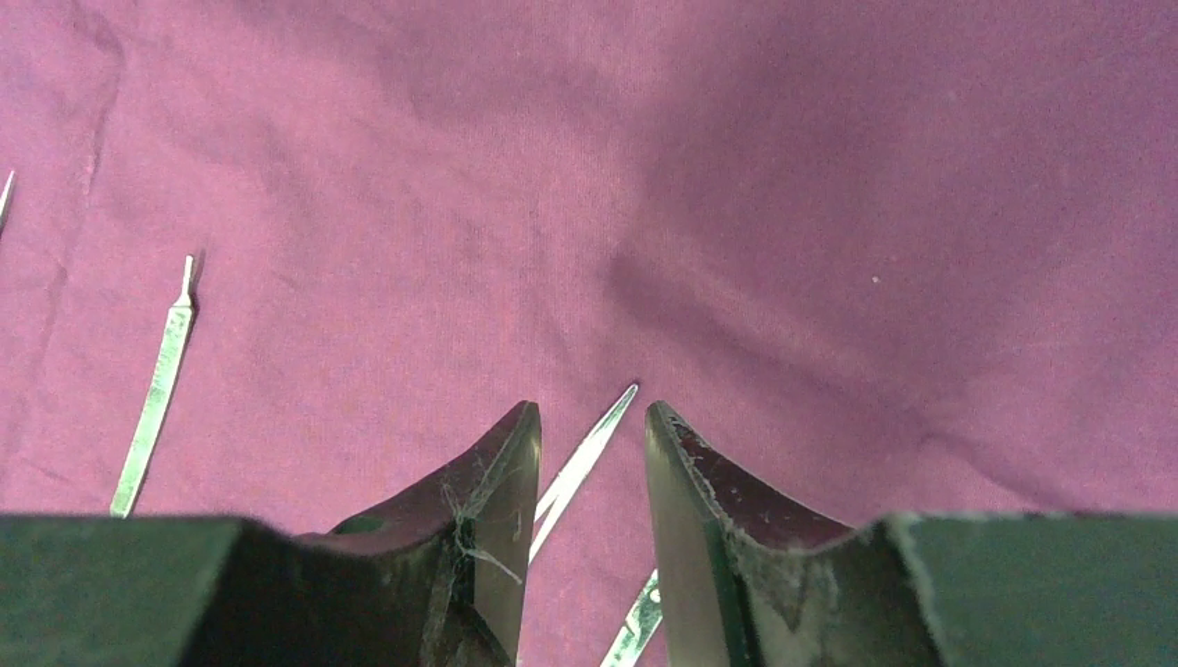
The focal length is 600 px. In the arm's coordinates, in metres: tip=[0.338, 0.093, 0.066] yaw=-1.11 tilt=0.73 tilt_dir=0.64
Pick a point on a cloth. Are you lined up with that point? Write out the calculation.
Cloth: pixel (807, 211)
Going straight down, the gripper lands at: (621, 366)
Offset right in the image ≈ 0.059 m
Offset up in the image ≈ 0.052 m
Image right, in the arm's axes = (cos(yaw), sin(yaw)) = (cos(-1.11), sin(-1.11)) = (0.445, -0.896)
Image up, in the arm's axes = (-sin(yaw), cos(yaw)) = (0.896, 0.445)
Move = offset right × image right + offset up × image up = 0.059 × (0.445, -0.896) + 0.052 × (0.896, 0.445) = (0.073, -0.030) m
Goal = tip + move = (0.338, 0.093) + (0.073, -0.030) = (0.411, 0.063) m
Distance to move = √(0.073² + (-0.030)²) = 0.079 m
Lined up (within 0.02 m)? 0.079 ≥ 0.02, so no
